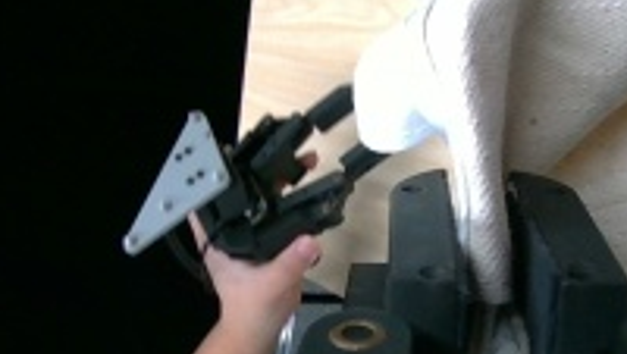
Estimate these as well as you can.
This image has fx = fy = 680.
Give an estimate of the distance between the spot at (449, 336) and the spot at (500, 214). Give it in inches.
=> 0.8 inches or so.
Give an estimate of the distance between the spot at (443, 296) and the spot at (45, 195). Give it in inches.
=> 31.3 inches or so.
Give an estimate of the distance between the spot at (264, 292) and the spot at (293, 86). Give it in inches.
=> 8.8 inches or so.
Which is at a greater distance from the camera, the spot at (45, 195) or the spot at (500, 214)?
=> That would be the spot at (45, 195).
